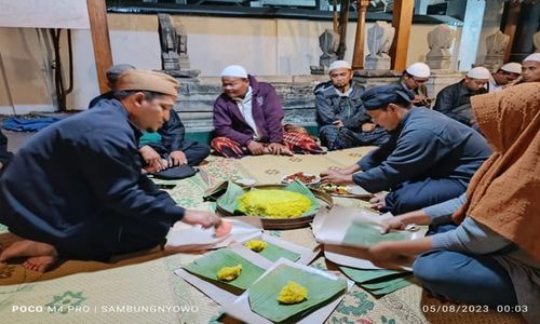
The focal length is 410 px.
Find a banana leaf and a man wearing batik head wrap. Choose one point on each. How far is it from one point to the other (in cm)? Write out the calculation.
Banana leaf: at (239, 191), depth ≈ 208.3 cm
Man wearing batik head wrap: at (415, 153), depth ≈ 168.4 cm
Offset across the image ≈ 78.1 cm
Depth offset = 208.3 - 168.4 = 39.9 cm
Straight-line distance = sqrt(offset across the image^2 + depth offset^2) = sqrt(78.1^2 + 39.9^2) = 87.7 cm
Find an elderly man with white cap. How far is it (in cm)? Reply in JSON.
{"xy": [253, 120], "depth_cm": 303.8}
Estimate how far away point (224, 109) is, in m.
2.985
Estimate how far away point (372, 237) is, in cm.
160.8
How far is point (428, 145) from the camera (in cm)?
166.4
